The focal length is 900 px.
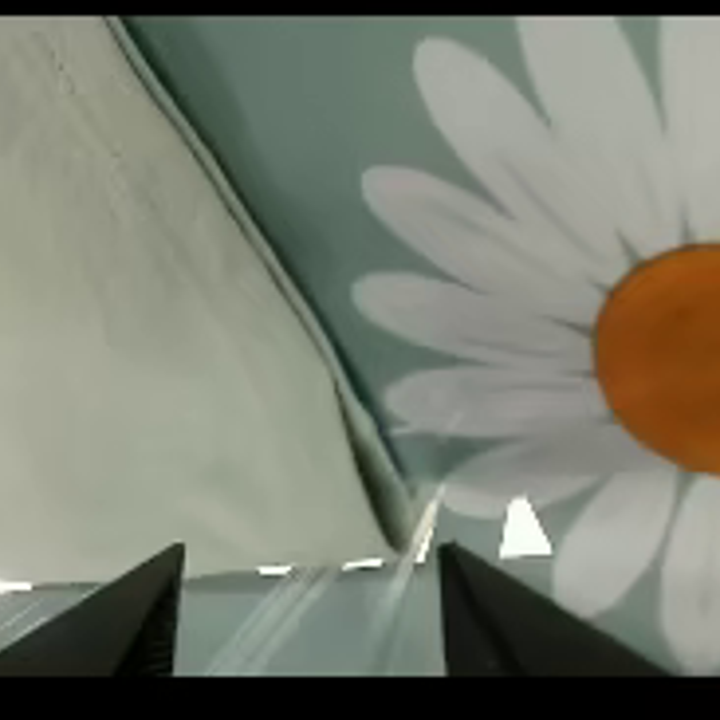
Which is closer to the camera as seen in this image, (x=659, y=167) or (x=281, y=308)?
(x=659, y=167)

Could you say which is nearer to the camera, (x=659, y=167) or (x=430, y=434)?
(x=659, y=167)

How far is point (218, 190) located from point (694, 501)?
3.75 inches

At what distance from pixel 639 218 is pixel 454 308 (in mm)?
33

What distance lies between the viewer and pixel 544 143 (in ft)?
0.424

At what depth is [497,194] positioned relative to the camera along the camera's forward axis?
0.447 ft

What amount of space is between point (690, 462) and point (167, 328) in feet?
0.339

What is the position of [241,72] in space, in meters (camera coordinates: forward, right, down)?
(0.148, -0.019, -0.047)

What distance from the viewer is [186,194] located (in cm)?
16.5

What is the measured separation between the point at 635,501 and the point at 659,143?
59 mm

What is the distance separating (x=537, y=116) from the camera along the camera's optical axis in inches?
5.03

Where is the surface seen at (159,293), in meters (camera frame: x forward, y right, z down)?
(0.182, -0.041, -0.014)

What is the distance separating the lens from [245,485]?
198 mm

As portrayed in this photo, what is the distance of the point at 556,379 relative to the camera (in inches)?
5.75

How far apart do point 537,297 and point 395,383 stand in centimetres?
3.3

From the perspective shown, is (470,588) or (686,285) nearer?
(686,285)

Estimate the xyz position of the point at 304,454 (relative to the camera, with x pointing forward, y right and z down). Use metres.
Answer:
(0.184, -0.011, 0.019)

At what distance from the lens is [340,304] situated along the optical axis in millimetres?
161

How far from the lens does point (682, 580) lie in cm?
15.3

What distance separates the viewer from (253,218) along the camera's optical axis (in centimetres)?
16.1

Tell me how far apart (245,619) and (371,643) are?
0.038m
